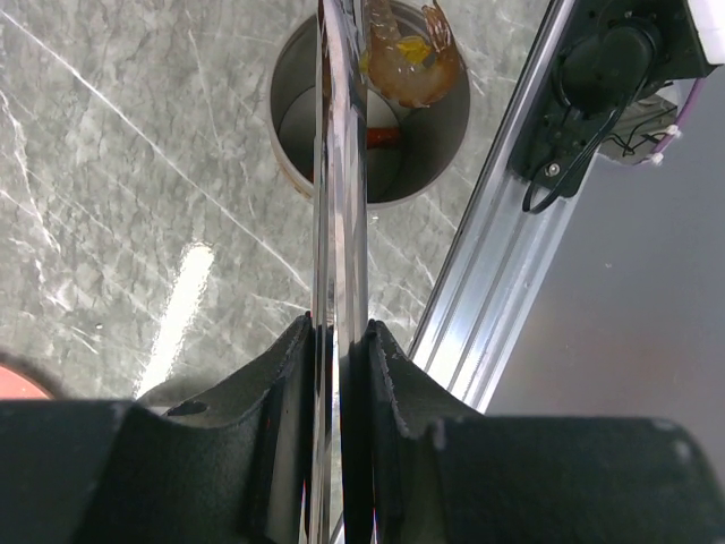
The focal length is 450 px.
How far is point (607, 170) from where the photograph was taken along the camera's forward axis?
41.2 cm

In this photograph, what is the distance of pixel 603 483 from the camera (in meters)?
0.031

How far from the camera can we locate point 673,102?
1.340ft

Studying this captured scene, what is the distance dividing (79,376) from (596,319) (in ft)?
1.540

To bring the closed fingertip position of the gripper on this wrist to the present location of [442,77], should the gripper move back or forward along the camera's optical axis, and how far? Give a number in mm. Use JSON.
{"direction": "forward", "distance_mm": 41}

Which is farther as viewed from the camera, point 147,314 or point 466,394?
point 466,394

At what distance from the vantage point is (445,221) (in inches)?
15.57

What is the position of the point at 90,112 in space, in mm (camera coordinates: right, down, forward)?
(-210, -125, 340)

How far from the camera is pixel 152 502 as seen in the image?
0.029 metres

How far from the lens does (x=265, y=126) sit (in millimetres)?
361

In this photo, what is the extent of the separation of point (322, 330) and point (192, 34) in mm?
324

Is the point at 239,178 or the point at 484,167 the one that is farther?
the point at 484,167

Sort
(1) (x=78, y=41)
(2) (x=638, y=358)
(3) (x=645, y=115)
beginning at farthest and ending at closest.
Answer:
1. (2) (x=638, y=358)
2. (3) (x=645, y=115)
3. (1) (x=78, y=41)

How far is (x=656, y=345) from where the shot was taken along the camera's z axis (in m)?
0.443

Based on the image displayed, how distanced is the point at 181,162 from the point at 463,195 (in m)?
0.240

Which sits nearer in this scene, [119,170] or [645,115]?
[119,170]

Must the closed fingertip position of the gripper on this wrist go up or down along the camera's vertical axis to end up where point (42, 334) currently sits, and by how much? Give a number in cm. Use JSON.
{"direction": "down", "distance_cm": 3.1}

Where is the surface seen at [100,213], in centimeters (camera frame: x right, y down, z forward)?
(-20.8, -4.9, 35.0)

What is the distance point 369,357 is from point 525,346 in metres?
0.354

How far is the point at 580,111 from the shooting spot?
1.220ft

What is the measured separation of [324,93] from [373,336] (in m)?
0.074

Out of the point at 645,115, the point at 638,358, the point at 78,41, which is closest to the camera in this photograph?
the point at 78,41

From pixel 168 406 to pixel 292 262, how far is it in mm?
164

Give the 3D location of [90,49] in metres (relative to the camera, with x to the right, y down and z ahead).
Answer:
(-0.206, -0.172, 0.334)

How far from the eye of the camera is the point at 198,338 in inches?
14.78

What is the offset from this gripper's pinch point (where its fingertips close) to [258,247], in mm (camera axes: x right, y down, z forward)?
(-80, -41, 224)

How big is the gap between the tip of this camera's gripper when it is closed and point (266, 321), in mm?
246
